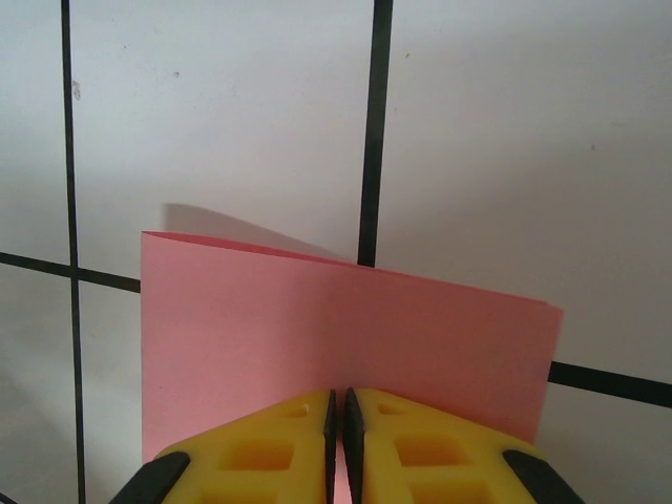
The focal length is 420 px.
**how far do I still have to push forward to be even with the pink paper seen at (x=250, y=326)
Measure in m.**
About 0.012 m.

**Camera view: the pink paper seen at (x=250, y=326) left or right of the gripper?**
Left!

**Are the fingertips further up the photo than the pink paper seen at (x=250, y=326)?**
No.

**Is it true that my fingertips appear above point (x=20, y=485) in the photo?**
Yes.

